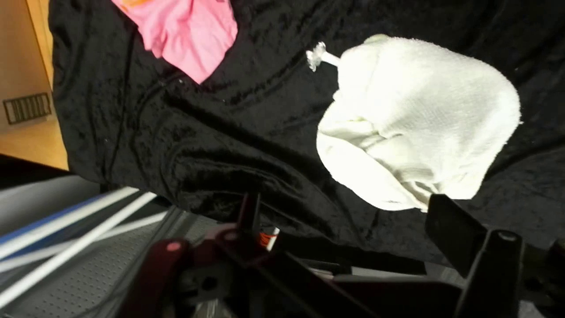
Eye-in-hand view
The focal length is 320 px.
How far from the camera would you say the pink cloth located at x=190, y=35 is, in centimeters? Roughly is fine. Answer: Somewhere near 45 cm.
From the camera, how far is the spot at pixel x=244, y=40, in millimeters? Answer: Around 458 mm.
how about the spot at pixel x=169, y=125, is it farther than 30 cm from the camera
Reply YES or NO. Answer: YES
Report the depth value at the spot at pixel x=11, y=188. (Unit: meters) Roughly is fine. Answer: That's 0.87 m.
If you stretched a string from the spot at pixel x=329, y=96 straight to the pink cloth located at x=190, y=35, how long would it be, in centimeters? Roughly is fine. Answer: Approximately 21 cm.
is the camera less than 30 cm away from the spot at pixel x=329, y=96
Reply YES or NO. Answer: NO
